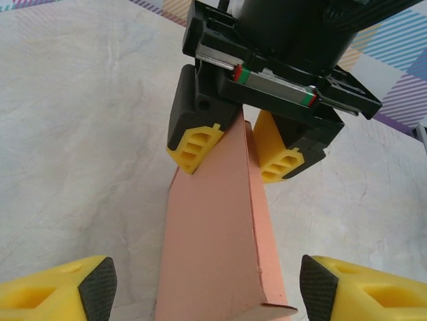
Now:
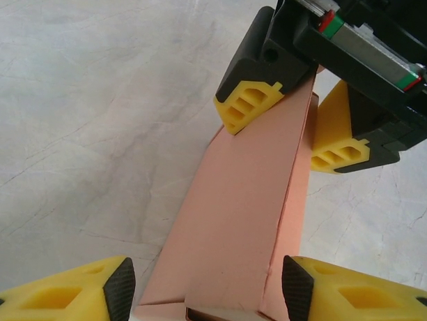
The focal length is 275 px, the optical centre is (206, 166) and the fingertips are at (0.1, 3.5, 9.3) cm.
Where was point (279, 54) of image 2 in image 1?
[211, 103]
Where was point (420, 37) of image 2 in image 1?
[303, 68]
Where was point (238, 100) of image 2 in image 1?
[187, 145]
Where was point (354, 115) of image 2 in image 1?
[281, 132]
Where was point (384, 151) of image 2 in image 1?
[312, 152]
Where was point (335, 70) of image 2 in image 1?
[255, 104]
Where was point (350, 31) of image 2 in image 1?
[256, 75]
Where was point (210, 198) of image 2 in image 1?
[187, 235]
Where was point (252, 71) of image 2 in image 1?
[193, 120]
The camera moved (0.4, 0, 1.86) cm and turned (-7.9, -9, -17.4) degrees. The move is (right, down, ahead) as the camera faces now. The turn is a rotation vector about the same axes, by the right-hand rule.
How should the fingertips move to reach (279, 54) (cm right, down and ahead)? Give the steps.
Same point in image 1: (211, 103)
Lens distortion: small
With the camera's turn undone = (211, 103) rotated by (7.9, 9, 17.4) degrees = (281, 72)
Disparity in y = 72 − 54 = 18 px
Pixels from centre = 72 − 166 = -94 px
Depth = (focal length × move down − pixels from centre × move ahead) ÷ disparity = (275 × 0 − (-94) × 1.86) ÷ 18 = (0 − (-174.84)) ÷ 18 = 174.84 ÷ 18 = 9.7 cm
Right of the camera = (x − centre x) × depth ÷ focal length = (279 − 206) × 9.7 ÷ 275 = 2.6 cm
Down from the camera = (y − centre y) × depth ÷ focal length = (54 − 166) × 9.7 ÷ 275 = -4.0 cm
Offset = (right, down, depth) − fingertips = (2.6, -4.0, 9.7) − (0.1, 3.5, 9.3) = (2.5, -7.5, 0.4) cm
Between the fingers? no
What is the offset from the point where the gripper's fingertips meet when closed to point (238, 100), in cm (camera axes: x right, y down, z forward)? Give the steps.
Same point in image 1: (187, 145)
Lens distortion: small
With the camera's turn undone = (187, 145) rotated by (7.9, 9, 17.4) degrees = (243, 108)
Disparity in y = 108 − 100 = 8 px, too small to triangulate
Depth ≈ 14.0 cm
Right of the camera = (x − centre x) × depth ÷ focal length = (238 − 206) × 14.0 ÷ 275 = 1.6 cm
Down from the camera = (y − centre y) × depth ÷ focal length = (100 − 166) × 14.0 ÷ 275 = -3.4 cm
Offset = (right, down, depth) − fingertips = (1.6, -3.4, 14.0) − (0.1, 3.5, 9.3) = (1.5, -6.9, 4.7) cm
Between the fingers? no
